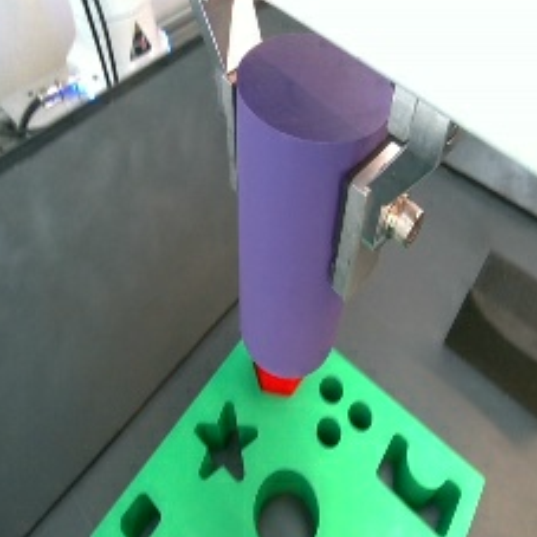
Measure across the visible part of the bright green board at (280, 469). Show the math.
Real span ≈ 27.9 cm
Endpoints: (143, 469), (474, 469)
Apparent span = 474 - 143 = 331 px
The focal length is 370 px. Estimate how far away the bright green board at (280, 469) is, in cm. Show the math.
Depth = focal length * real span / apparent span = 370 * 27.9 / 331 = 31.2 cm
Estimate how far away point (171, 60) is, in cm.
40.1
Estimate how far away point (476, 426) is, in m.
0.378
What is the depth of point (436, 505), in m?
0.337
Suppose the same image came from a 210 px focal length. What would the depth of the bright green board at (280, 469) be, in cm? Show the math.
Depth = focal length * real span / apparent span = 210 * 27.9 / 331 = 17.7 cm
